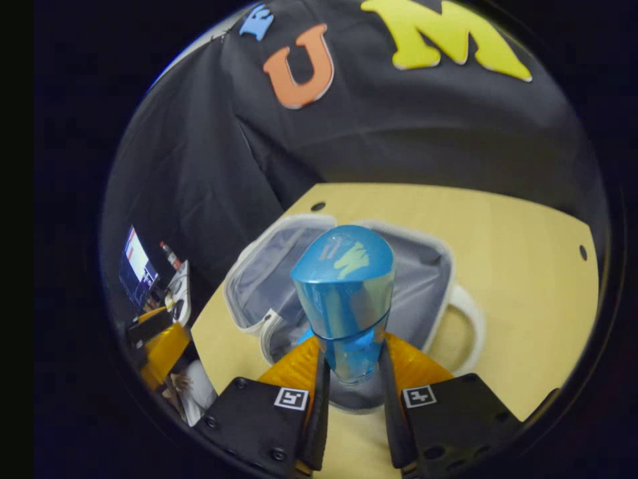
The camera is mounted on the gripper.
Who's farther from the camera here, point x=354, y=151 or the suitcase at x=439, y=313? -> point x=354, y=151
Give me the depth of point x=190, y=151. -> 636 mm
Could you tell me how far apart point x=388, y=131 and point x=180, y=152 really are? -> 725 mm
